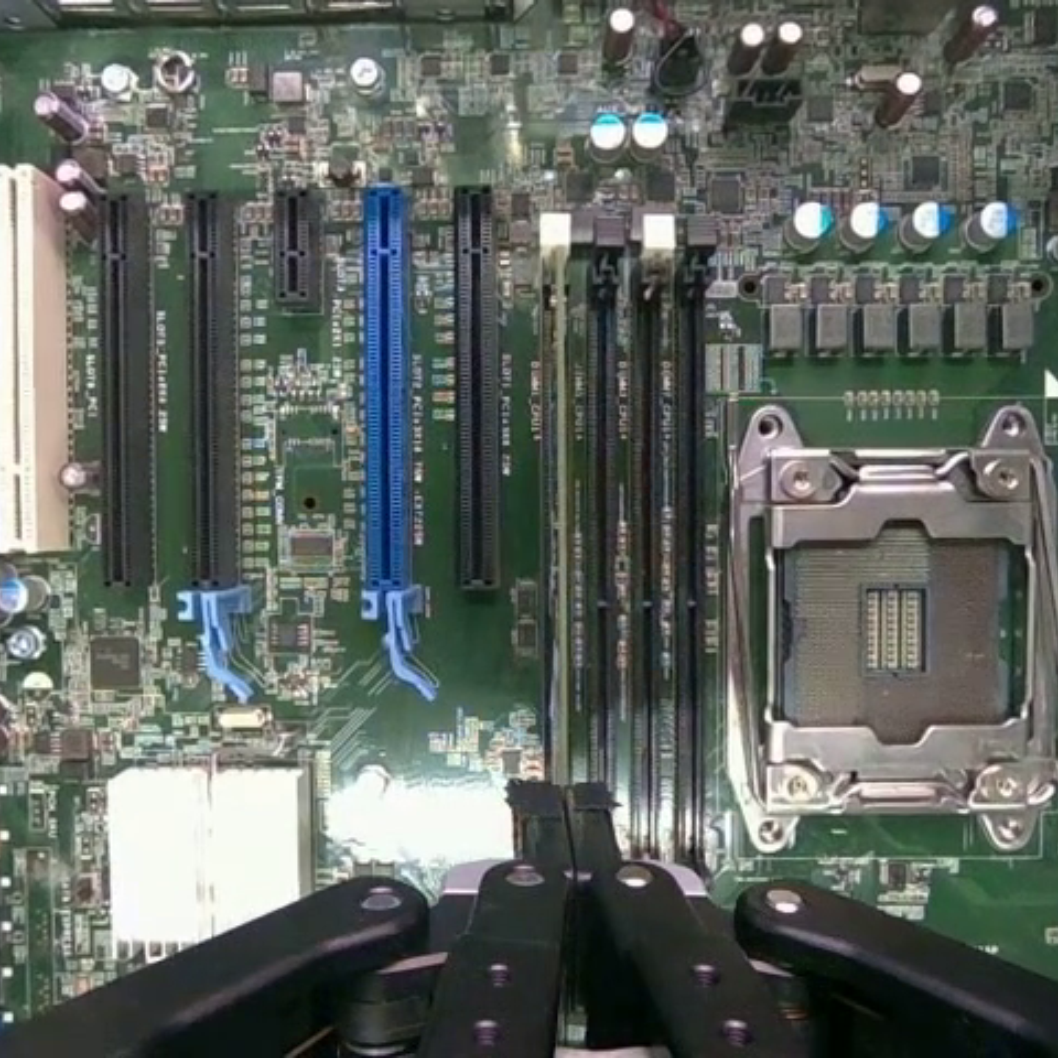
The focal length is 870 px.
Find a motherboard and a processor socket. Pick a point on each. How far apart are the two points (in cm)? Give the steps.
Motherboard: pixel (567, 391), depth ≈ 20.2 cm
Processor socket: pixel (902, 666), depth ≈ 20.0 cm
Offset across the image ≈ 10.0 cm
Depth offset = 20.2 − 20.0 = 0.2 cm
Total distance = √(offset across the image² + depth offset²) = √(10.0² + 0.2²) = 10.0 cm
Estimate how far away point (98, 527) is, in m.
0.205
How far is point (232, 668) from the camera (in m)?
0.206
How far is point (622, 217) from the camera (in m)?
0.183
